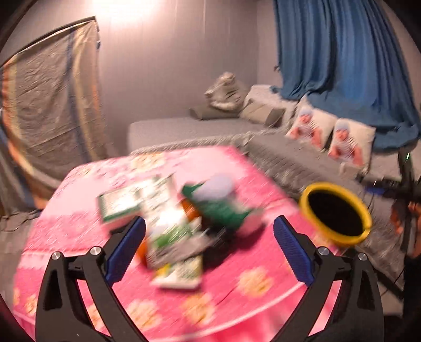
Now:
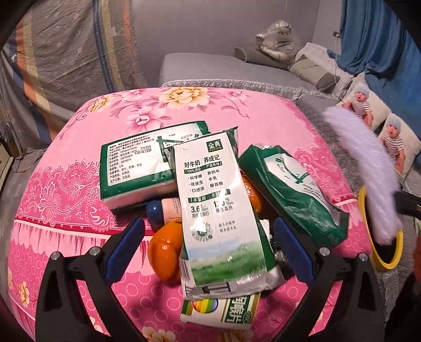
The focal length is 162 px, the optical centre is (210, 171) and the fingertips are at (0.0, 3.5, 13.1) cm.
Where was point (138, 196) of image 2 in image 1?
[127, 220]
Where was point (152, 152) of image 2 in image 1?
[130, 195]
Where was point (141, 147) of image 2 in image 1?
[123, 194]
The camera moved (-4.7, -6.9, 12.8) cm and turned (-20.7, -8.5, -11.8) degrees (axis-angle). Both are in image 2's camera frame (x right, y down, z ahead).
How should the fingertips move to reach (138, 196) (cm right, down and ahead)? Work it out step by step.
Match in image 1: (127, 220)
Lens distortion: too large to triangulate
Depth: about 17.0 cm
Right of the camera: about -8.2 cm
Down from the camera: about 2.9 cm
From the fingertips = (right, down, depth) - fingertips = (-8.2, 2.9, 17.0) - (0.0, 3.5, 13.1) = (-8.2, -0.6, 3.9) cm
Would closing now pinch that exact spot? no
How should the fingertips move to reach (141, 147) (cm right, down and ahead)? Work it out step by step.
Match in image 1: (123, 194)
Lens distortion: too large to triangulate
Depth: about 18.6 cm
Right of the camera: about -8.5 cm
Down from the camera: about -2.9 cm
From the fingertips = (right, down, depth) - fingertips = (-8.5, -2.9, 18.6) - (0.0, 3.5, 13.1) = (-8.5, -6.4, 5.5) cm
Would closing now pinch that exact spot? no
